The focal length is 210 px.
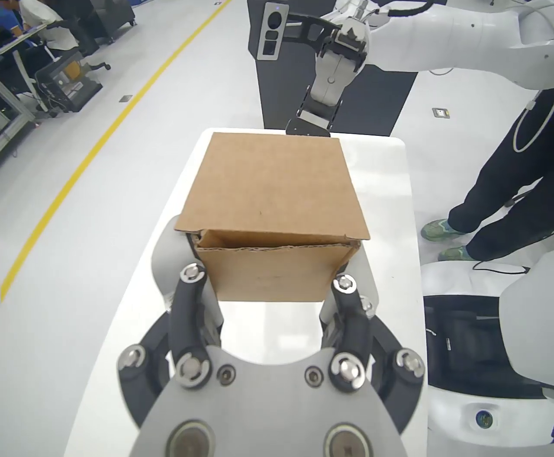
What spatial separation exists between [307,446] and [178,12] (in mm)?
5207

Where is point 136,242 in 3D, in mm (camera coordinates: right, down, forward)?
(-837, 66, 1272)

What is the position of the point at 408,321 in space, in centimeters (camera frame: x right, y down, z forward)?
(24.7, 16.0, 35.8)

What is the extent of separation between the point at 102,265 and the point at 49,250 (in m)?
0.487

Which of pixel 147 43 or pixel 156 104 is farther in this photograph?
pixel 147 43

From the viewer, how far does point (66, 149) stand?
5.861 ft

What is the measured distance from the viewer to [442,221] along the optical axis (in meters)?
1.083

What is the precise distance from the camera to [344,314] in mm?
77

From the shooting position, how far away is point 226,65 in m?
2.170

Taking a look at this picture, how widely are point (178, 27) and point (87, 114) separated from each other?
210.0 centimetres

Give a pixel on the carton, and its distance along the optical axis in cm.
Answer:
(268, 203), 9.6 cm

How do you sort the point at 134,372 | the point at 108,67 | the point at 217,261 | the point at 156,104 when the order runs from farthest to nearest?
the point at 108,67
the point at 156,104
the point at 217,261
the point at 134,372

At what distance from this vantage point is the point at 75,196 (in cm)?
150.4

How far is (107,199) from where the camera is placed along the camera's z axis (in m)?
1.453

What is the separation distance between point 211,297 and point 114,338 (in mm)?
464

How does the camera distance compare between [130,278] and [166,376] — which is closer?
[166,376]

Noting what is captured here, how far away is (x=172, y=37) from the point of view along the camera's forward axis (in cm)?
272.5

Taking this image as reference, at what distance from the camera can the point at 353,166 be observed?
0.529m
